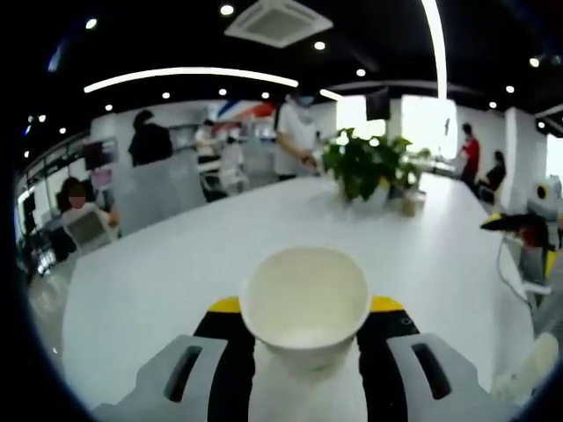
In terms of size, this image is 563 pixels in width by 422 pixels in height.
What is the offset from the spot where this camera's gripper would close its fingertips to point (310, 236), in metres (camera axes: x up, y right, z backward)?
(-0.005, 0.027, -0.384)

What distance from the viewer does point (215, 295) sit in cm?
30.3

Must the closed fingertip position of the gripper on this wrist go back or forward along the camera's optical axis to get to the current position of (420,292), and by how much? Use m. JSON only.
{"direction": "forward", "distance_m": 0.159}

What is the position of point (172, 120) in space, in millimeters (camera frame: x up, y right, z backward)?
(2363, -3143, -3341)

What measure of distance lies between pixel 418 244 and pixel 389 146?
1.097ft

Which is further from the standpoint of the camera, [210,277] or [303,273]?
[210,277]

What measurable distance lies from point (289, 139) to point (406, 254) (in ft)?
3.652

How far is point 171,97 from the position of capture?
303.1 cm

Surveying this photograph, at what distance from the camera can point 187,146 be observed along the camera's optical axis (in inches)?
150.37

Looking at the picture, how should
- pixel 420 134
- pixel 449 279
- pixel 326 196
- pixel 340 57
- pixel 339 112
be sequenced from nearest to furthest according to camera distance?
1. pixel 449 279
2. pixel 326 196
3. pixel 340 57
4. pixel 420 134
5. pixel 339 112

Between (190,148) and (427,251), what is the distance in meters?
5.012

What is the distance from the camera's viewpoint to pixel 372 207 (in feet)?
2.158

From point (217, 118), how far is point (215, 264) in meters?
5.132

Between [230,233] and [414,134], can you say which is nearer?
[230,233]

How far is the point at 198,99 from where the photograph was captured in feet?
11.908

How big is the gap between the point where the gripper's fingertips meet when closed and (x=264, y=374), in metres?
0.164

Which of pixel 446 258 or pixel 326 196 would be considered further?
pixel 326 196

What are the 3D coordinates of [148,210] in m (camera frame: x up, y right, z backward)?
(0.025, -0.657, -0.607)

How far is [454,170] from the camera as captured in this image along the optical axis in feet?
7.635

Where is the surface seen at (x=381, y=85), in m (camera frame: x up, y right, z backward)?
(3.315, 2.034, -3.585)

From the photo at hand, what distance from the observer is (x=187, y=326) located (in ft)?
0.748

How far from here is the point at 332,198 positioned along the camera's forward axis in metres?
0.814

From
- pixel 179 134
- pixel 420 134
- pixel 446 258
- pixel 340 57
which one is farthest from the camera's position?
pixel 420 134

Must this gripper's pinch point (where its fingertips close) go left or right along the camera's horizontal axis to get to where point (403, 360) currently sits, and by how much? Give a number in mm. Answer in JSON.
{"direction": "right", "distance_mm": 39}

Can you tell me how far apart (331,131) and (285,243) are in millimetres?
5889

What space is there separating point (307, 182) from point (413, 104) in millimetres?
4943

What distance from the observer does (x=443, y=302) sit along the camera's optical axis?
24.4 cm
